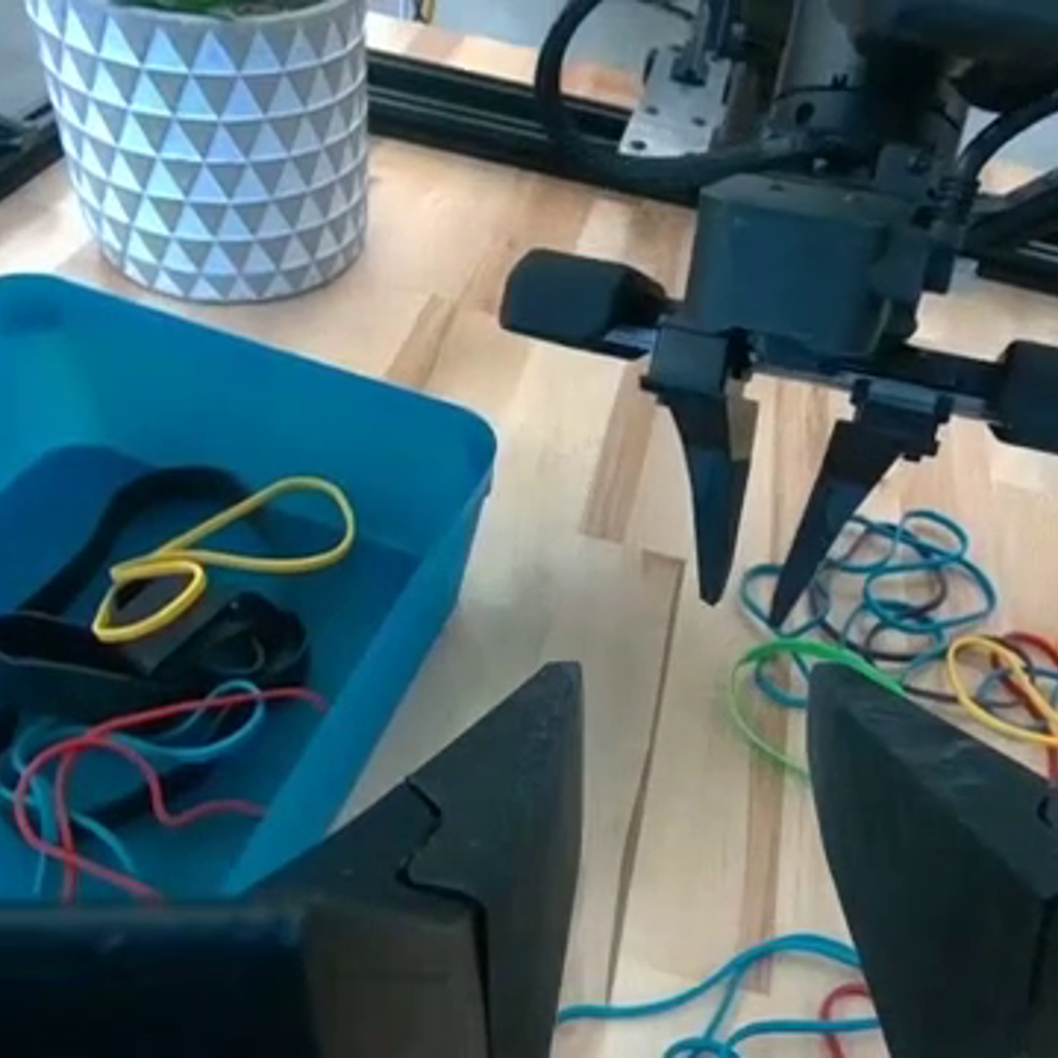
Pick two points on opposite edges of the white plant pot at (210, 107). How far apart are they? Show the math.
True size ≈ 12.2 cm
Edge pixels: (66, 151), (365, 151)
Apparent size = 365 − 66 = 299 px
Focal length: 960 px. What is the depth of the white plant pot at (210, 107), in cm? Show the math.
Distance = focal length × true size / apparent size = 960 × 12.2 / 299 = 39.2 cm
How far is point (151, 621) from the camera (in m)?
0.27
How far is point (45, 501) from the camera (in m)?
0.34
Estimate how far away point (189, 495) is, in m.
0.34
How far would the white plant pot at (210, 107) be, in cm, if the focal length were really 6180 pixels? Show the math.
Distance = focal length × true size / apparent size = 6180 × 12.2 / 299 = 252.2 cm
